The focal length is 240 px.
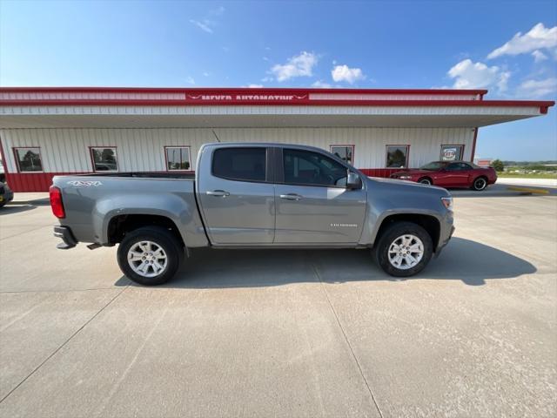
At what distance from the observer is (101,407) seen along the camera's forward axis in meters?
1.61

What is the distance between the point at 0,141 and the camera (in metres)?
11.9

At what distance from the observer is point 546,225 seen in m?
6.04

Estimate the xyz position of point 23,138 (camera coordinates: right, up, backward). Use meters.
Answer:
(-13.03, 3.57, -12.02)

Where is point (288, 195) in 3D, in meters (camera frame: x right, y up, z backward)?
(0.14, 0.18, -3.21)

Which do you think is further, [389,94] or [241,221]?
[389,94]

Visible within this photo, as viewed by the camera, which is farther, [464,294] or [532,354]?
[464,294]

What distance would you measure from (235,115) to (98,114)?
5.12 m

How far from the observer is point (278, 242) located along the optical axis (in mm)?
3385

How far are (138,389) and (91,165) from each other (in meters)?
14.4

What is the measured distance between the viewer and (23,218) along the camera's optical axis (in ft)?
24.2

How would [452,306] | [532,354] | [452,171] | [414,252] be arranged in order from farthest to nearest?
[452,171] → [414,252] → [452,306] → [532,354]

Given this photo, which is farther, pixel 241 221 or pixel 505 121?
pixel 505 121

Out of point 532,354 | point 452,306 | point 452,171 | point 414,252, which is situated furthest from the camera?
point 452,171

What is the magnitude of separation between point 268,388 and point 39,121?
14.3 m

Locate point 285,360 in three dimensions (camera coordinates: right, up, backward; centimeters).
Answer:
(6, -128, -198)

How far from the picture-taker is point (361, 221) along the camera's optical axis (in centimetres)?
331

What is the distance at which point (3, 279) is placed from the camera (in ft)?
11.3

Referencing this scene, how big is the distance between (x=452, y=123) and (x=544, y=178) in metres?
21.3

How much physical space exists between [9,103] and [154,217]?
10.3 meters

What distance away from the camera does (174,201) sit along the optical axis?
312 centimetres

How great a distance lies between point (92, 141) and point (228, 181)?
13.1 m

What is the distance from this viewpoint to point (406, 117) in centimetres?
1030
